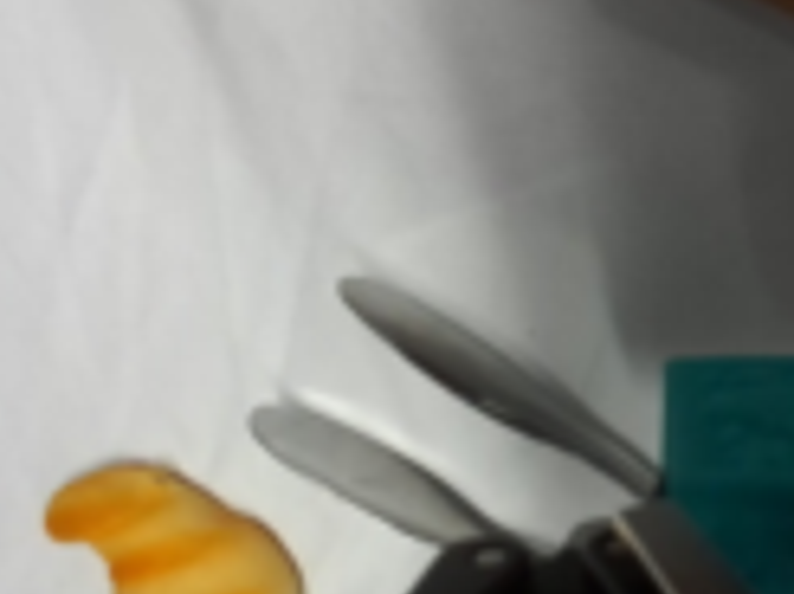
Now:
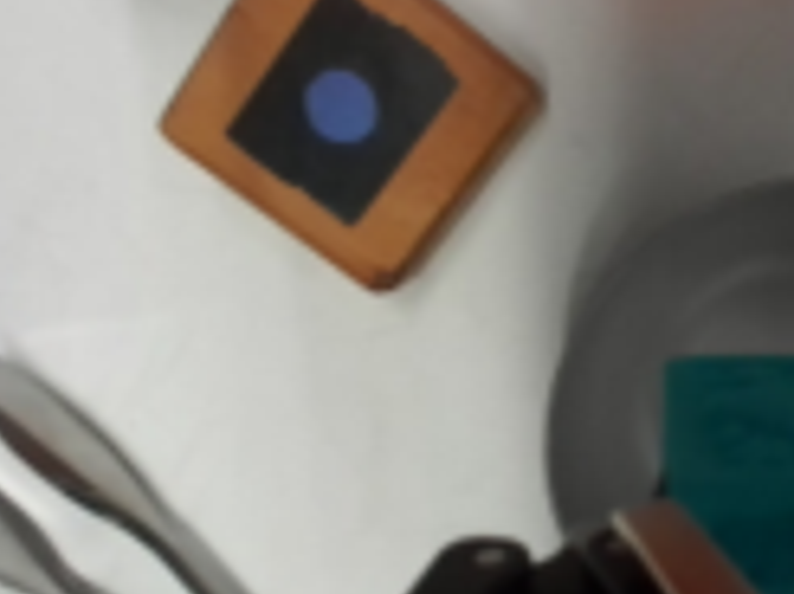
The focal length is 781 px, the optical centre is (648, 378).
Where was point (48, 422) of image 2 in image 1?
[447, 342]
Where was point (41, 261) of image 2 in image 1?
[384, 141]
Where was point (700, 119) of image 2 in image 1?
out of view
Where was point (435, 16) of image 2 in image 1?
out of view
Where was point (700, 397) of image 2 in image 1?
on the gripper
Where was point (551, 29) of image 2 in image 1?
out of view
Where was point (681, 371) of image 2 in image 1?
on the gripper
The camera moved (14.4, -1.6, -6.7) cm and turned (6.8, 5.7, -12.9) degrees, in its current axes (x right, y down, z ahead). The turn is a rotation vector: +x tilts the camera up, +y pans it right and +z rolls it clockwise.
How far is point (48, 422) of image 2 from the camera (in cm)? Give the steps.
Same point in image 1: (447, 342)
Lens distortion: small
With the camera's turn undone = (447, 342) rotated by (-6.8, -5.7, 12.9) degrees = (366, 380)
Parallax in x = 366 - 48 = 318 px
Pixels from centre = 366 - 648 = -282 px
Depth = (focal length * move right - pixels from centre * move ahead) / parallax = (781 * 14.4 - (-282) * (-6.7)) / 318 = (11246.4 - 1889.4) / 318 = 9357 / 318 = 29.4 cm
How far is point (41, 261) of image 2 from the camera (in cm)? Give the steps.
Same point in image 1: (384, 141)
Lens distortion: small
With the camera's turn undone = (384, 141) rotated by (-6.8, -5.7, 12.9) degrees = (356, 171)
Parallax in x = 356 - 41 = 315 px
Pixels from centre = 356 - 648 = -292 px
Depth = (focal length * move right - pixels from centre * move ahead) / parallax = (781 * 14.4 - (-292) * (-6.7)) / 315 = (11246.4 - 1956.4) / 315 = 9290 / 315 = 29.5 cm
